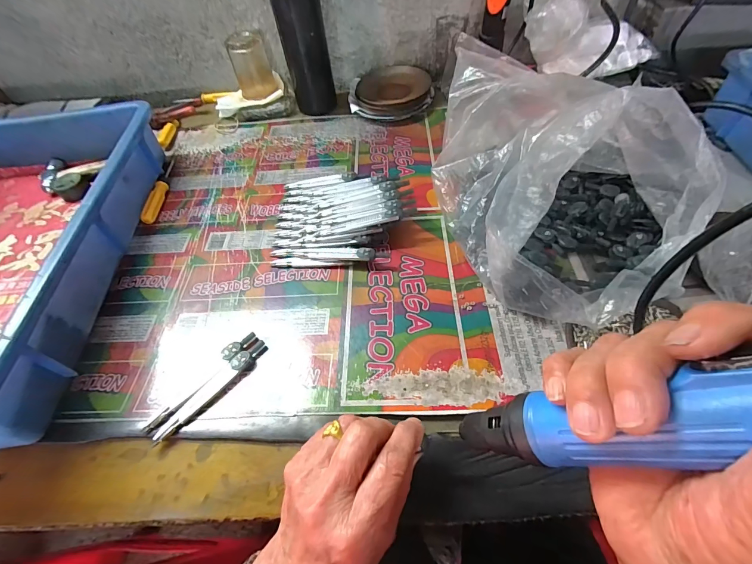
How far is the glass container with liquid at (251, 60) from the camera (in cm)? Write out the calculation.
Opposite edges: (240, 30), (263, 99)
Real size parallel to the image plane ~ 11.3 cm
Size in the image = sqrt((263 - 240)**2 + (99 - 30)**2) = 73 px
Focal length ~ 350 px
Depth = focal length * real size / size in the image = 350 * 11.3 / 73 = 54.2 cm
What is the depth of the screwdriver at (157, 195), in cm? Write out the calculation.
Opposite edges: (174, 158), (145, 224)
Real size parallel to the image plane ~ 9.8 cm
Size in the image = sqrt((174 - 145)**2 + (224 - 158)**2) = 72 px
Depth = focal length * real size / size in the image = 350 * 9.8 / 72 = 47.6 cm
